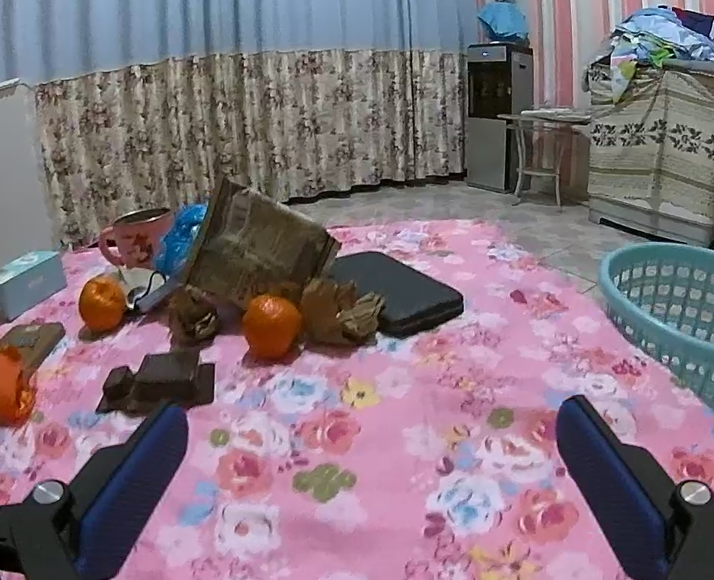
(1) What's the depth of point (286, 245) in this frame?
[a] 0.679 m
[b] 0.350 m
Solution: b
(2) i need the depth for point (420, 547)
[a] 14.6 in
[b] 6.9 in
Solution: b
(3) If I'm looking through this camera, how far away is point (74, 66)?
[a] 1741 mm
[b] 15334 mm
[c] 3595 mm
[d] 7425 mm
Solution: a
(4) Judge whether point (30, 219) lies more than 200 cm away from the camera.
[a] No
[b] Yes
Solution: a
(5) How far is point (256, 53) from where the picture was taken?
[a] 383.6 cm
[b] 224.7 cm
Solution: b
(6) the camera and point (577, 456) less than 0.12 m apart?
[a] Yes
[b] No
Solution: a
